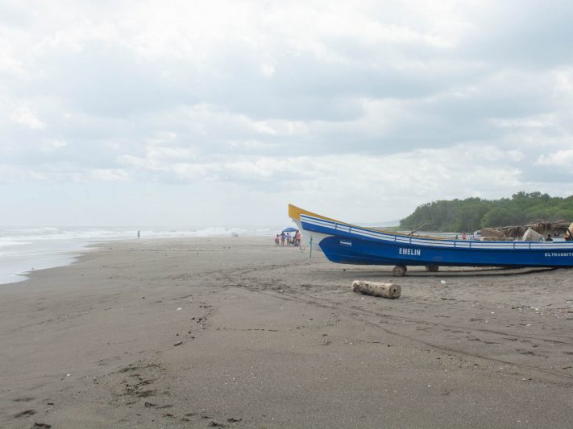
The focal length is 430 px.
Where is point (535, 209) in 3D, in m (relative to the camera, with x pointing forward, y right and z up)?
(57.51, 33.17, 0.62)

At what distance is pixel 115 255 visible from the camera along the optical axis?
25020 millimetres

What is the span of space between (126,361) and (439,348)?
3.99m

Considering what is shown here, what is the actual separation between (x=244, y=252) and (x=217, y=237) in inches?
1086

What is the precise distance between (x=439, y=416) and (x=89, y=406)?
3.23m

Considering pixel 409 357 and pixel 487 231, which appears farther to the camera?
pixel 487 231

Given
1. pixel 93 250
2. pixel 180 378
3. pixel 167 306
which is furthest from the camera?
pixel 93 250

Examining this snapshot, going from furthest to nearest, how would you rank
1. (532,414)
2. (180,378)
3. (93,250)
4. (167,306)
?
(93,250)
(167,306)
(180,378)
(532,414)

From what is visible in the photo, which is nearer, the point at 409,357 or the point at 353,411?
the point at 353,411

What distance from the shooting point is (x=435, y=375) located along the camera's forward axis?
183 inches

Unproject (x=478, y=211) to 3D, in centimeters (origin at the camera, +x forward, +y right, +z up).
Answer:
(6731, 2988, 48)

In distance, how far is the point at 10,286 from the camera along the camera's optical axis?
41.1 feet

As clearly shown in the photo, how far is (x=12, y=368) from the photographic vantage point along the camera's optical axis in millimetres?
5399

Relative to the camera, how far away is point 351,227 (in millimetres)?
14771

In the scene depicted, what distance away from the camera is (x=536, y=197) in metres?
69.2

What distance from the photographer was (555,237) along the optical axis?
2131cm

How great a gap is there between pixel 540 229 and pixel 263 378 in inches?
823

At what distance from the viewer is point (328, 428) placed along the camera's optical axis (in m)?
3.59

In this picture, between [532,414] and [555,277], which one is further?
[555,277]

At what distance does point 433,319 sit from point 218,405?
4.59m

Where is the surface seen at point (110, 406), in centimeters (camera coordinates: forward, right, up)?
(412, -166, -182)

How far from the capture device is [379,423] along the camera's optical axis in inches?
143

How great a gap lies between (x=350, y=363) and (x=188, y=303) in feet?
16.9
